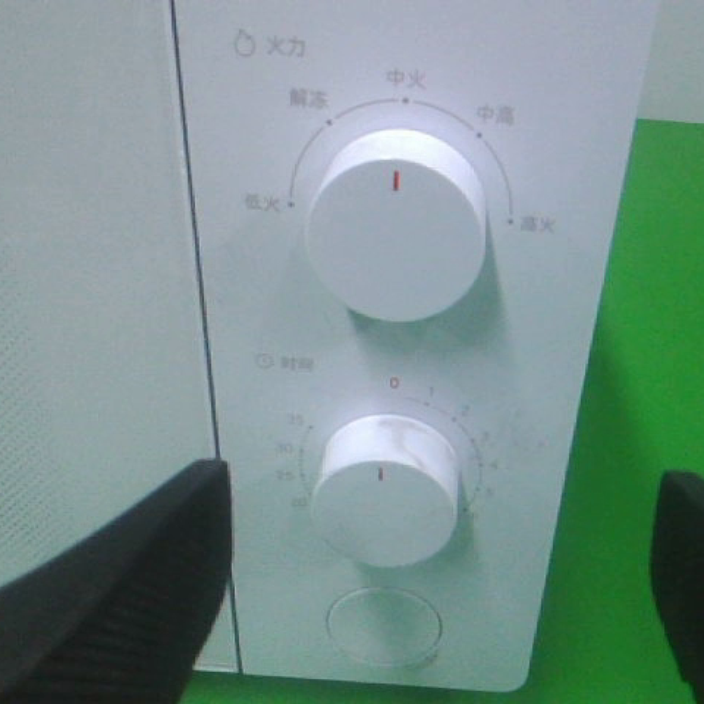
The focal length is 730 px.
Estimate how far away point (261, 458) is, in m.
0.19
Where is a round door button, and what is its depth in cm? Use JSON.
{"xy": [380, 624], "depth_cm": 22.2}
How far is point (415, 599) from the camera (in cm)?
21.7
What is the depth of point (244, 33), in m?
0.14
